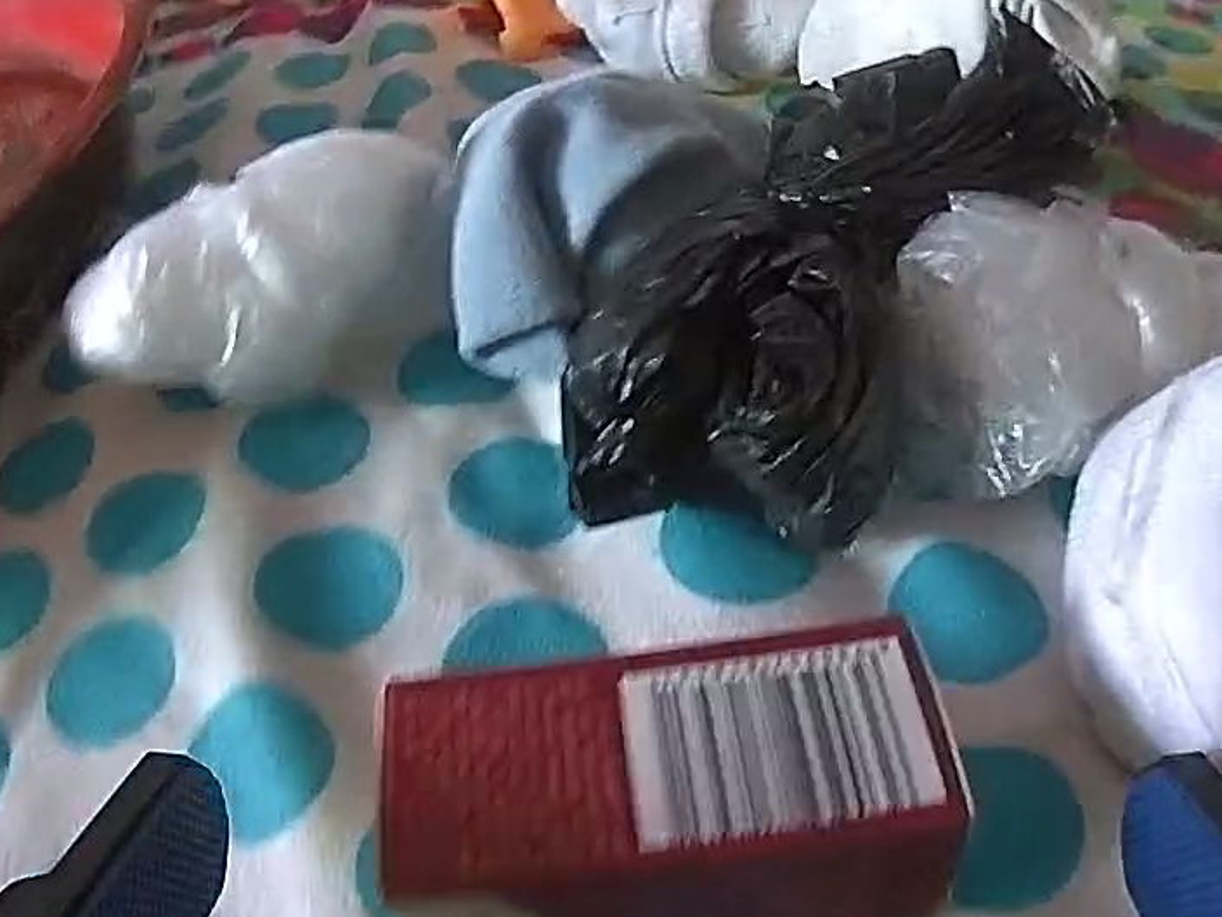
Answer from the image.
**Of the two objects the barcode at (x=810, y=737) and the dark red box at (x=732, y=793), which is shorter lengthwise in real life?**
barcode

**With the wrist camera held in place, toward which side should the barcode be moved to centre it horizontally in the image?**
left

